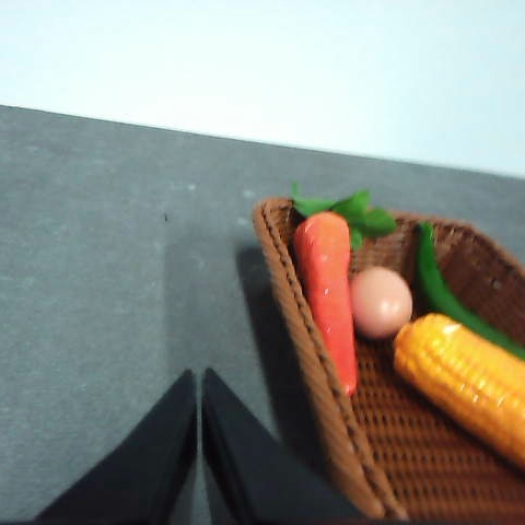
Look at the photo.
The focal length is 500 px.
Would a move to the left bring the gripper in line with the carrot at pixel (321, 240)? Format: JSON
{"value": false}
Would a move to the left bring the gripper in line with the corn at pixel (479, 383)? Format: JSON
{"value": false}
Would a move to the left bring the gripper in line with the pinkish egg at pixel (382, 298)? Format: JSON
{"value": false}
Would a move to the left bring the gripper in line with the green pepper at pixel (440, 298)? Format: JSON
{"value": false}
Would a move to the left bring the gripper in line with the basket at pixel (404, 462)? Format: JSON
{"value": false}
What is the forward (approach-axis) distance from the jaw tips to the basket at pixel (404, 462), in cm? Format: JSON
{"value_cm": 10.2}
